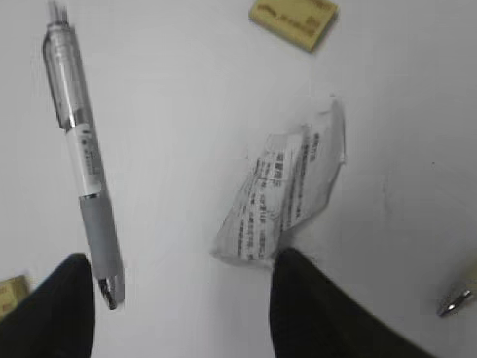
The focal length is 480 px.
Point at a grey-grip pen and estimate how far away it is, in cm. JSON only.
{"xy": [80, 168], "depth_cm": 22.3}
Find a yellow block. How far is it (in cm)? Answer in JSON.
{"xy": [293, 10], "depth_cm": 20.6}
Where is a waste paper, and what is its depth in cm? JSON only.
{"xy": [283, 195], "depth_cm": 17.9}
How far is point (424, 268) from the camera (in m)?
0.211
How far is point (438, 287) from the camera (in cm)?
21.1
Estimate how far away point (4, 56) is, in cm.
23.5
